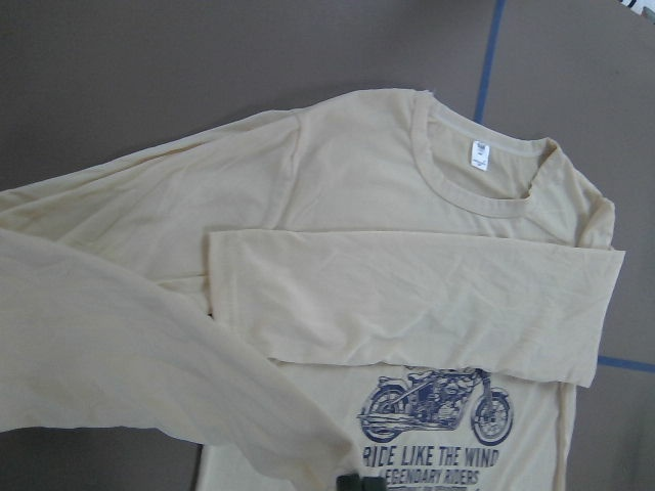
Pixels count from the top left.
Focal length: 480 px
The point at (535, 428) sits 0.486 m from the camera.
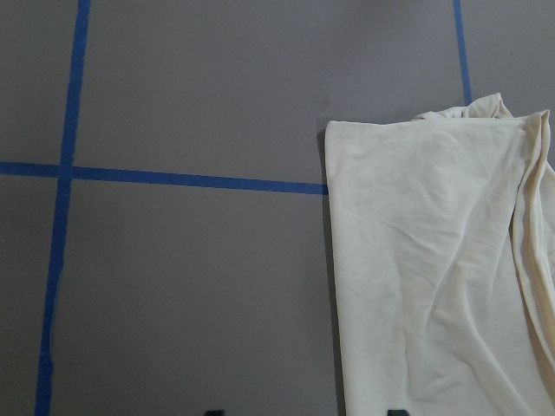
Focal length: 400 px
The point at (276, 230) sits 0.357 m from the camera.
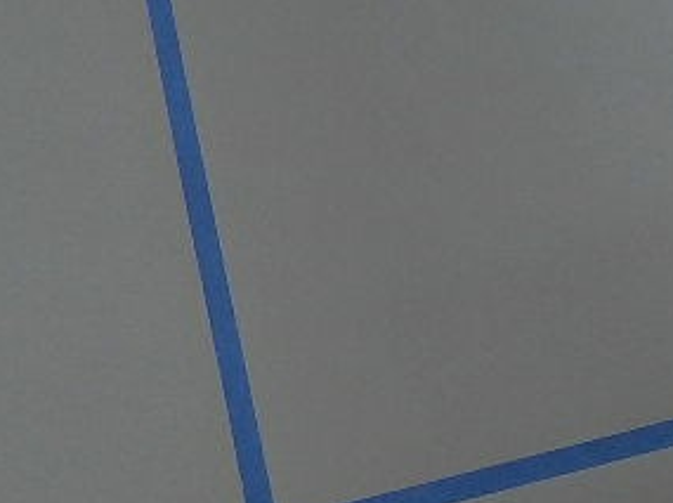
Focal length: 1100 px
The point at (452, 296) sits 0.425 m from the camera.
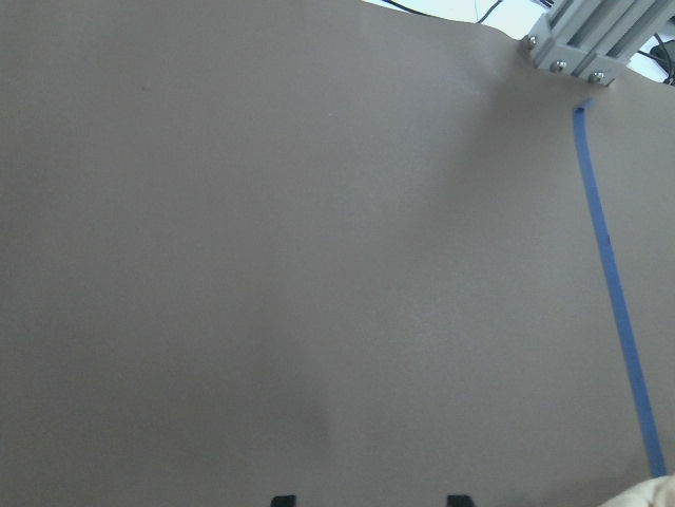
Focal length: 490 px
The point at (192, 409) sits 0.200 m from the camera.
